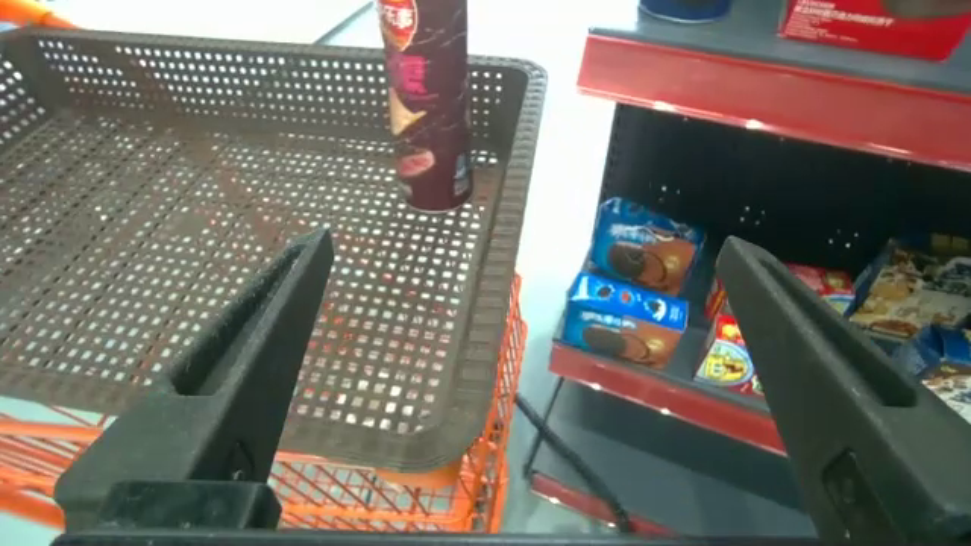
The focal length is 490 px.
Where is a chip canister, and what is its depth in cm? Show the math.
Location: (428, 105)
Edges: (390, 106), (466, 103)
Span in pixels = √((466 - 390)² + (106 - 103)²) = 76 px
Real span ≈ 5.2 cm
Distance from the camera = focal length × real span / span in pixels = 490 × 5.2 / 76 = 33.5 cm
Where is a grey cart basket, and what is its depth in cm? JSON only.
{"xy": [152, 228], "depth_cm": 40.5}
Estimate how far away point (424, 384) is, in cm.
31.0
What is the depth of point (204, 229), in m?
0.404
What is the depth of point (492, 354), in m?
0.242
